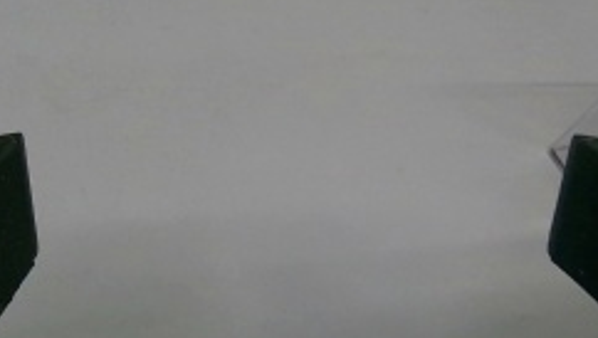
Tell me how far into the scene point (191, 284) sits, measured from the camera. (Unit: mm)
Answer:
191 millimetres
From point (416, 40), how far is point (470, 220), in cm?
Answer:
12.4 centimetres
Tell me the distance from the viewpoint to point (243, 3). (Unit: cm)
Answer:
29.8 centimetres
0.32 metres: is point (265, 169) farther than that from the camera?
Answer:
no
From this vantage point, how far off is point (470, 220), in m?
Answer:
0.251 metres
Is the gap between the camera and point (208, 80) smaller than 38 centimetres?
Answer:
yes
